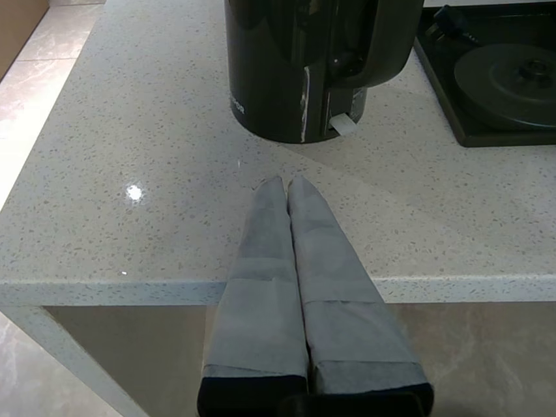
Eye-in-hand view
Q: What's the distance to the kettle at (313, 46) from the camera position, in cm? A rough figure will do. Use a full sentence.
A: The distance from the camera to the kettle at (313, 46) is 32 cm.
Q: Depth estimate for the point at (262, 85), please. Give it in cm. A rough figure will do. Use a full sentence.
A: In this image, the depth of the point at (262, 85) is roughly 37 cm.
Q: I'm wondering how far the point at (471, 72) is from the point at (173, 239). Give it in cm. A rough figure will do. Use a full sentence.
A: Taking depth into account, the point at (173, 239) and the point at (471, 72) are 34 cm apart.
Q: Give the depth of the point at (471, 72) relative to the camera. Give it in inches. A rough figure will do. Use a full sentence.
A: The camera is separated from the point at (471, 72) by 18 in.
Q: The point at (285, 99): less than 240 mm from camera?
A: No.
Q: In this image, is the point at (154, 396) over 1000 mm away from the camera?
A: No.
